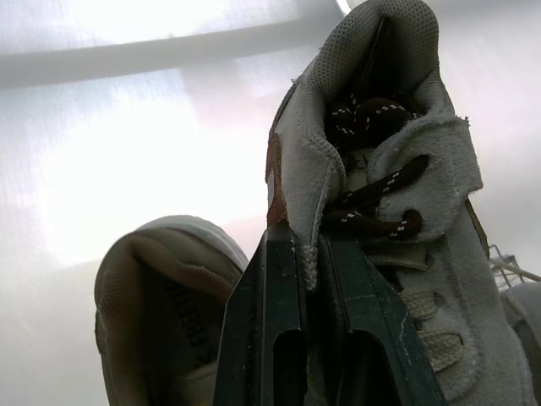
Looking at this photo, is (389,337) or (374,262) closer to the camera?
(389,337)

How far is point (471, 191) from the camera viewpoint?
87 millimetres

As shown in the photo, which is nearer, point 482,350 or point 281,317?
point 281,317

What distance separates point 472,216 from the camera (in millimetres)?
90

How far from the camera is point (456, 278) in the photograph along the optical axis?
0.087 metres

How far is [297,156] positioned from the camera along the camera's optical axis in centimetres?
8.8

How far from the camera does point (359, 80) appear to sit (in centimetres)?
9.9

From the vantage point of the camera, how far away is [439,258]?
88mm

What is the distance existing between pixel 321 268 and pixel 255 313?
2.1 centimetres

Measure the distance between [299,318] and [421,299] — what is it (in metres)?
0.043

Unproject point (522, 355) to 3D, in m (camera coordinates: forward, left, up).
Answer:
(0.086, -0.065, -0.041)

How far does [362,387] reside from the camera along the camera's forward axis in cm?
6.4

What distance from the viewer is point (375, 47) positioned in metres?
0.095

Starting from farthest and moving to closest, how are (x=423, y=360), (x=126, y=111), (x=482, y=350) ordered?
(x=126, y=111), (x=482, y=350), (x=423, y=360)

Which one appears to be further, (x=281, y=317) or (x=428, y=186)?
(x=428, y=186)

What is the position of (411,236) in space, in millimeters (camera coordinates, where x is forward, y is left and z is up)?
(84, -35, -9)

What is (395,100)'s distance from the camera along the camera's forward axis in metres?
0.101

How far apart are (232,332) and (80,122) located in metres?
0.782

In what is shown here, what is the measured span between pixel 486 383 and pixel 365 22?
3.86 inches

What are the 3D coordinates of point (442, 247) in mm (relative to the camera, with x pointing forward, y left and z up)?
(87, -44, -12)

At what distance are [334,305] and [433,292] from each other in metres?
0.035

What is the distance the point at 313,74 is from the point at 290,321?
0.068 metres

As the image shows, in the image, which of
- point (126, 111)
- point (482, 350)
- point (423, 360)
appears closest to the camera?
point (423, 360)
